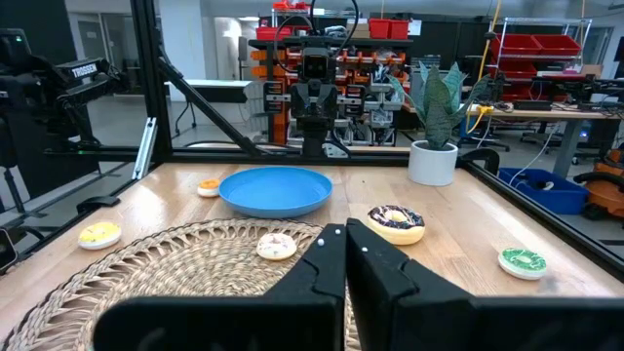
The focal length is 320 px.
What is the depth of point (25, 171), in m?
2.372
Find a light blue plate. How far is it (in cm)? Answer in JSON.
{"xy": [269, 191], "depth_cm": 59.0}
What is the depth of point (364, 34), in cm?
216.9
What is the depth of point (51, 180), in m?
2.590
